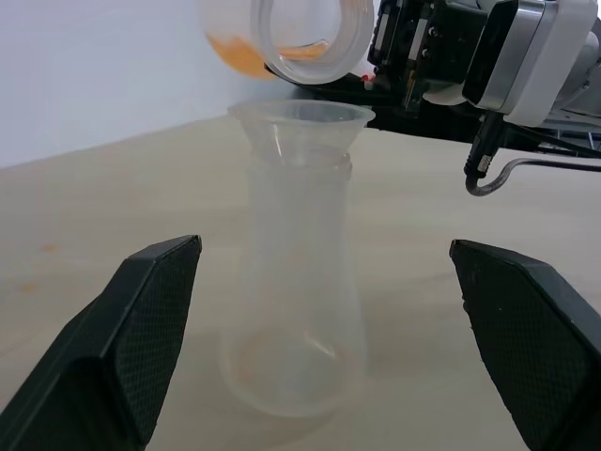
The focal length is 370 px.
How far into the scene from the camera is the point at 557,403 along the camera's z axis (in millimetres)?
61

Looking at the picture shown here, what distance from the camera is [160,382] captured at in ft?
0.236

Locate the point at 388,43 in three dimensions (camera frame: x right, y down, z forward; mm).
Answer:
(47, -99, 198)

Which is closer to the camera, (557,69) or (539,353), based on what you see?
(539,353)

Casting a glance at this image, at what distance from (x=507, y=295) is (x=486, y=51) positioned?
0.137m

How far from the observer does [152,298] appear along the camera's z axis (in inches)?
2.72

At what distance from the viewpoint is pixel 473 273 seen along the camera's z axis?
9.1 cm

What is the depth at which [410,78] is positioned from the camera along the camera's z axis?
189 mm

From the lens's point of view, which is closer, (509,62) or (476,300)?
(476,300)

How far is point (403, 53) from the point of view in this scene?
0.194m

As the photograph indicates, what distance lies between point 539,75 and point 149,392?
0.187 metres

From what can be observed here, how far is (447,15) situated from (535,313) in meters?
0.156

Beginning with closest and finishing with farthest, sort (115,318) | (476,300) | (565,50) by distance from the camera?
(115,318), (476,300), (565,50)

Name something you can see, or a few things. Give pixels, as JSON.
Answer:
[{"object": "small clear plastic funnel", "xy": [300, 128]}]

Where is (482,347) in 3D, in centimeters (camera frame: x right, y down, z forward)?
(4.1, 2.7, 8.3)

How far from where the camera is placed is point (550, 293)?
66mm

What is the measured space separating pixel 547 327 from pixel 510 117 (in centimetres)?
14.4

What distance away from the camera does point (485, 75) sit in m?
0.169
